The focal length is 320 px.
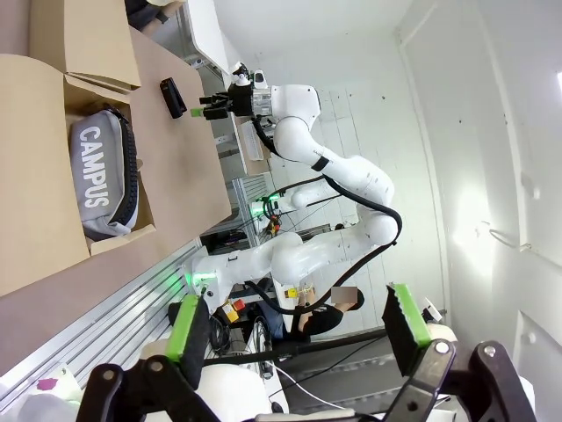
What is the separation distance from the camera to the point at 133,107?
2.129ft

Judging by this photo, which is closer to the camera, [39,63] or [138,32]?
[39,63]

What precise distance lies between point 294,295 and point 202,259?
3.637 feet

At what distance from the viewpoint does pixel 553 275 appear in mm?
1464

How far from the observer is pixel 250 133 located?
89.34 inches

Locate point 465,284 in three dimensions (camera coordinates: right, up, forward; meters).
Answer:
(1.957, -0.726, 2.929)

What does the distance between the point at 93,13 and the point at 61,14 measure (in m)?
0.073

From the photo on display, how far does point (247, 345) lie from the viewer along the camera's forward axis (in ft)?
3.899

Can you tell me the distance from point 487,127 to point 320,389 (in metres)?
2.923

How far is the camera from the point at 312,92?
2.624 feet

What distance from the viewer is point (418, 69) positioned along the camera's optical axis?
2.745m

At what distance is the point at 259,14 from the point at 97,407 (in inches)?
113.60

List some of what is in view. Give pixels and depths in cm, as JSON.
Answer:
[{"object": "long brown cardboard box", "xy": [35, 220], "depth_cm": 25.7}]

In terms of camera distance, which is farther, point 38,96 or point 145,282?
point 145,282

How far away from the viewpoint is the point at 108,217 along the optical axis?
0.383m

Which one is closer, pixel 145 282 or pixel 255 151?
pixel 145 282

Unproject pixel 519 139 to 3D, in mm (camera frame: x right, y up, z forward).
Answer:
(1502, 481, 1568)

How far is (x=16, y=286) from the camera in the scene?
0.697 feet
